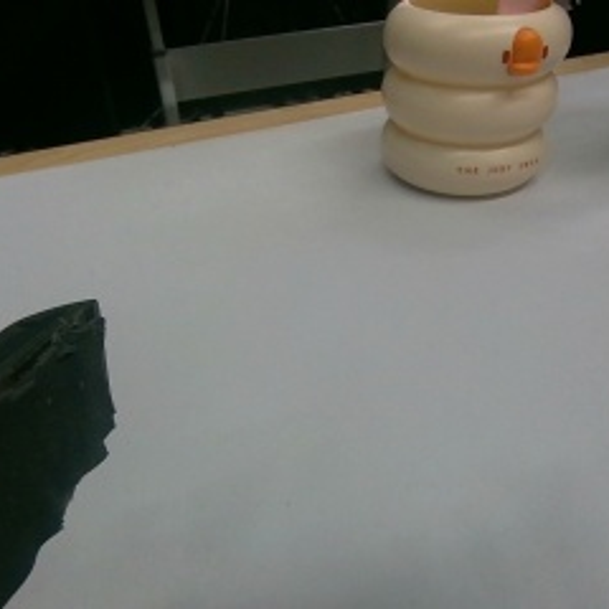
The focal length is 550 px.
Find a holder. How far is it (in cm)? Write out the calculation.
Location: (468, 115)
Opposite edges: (384, 98), (556, 98)
Size in the image = 556 - 384 = 172 px
Physical size ≈ 9.7 cm
Depth = focal length * physical size / size in the image = 550 * 9.7 / 172 = 31.0 cm
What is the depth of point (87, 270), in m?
0.283
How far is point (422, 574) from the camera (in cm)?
15.6
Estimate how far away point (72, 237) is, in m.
0.309
